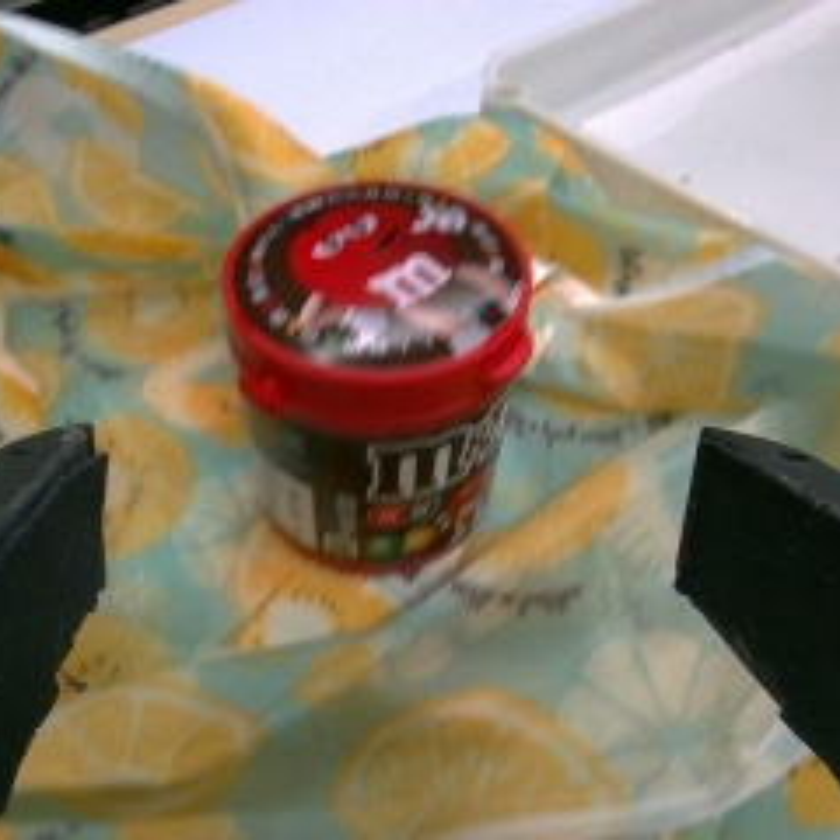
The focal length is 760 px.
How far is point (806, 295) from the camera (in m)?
0.183
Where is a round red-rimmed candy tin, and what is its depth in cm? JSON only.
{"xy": [379, 271], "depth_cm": 15.4}
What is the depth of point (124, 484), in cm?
21.2
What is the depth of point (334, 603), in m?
0.190
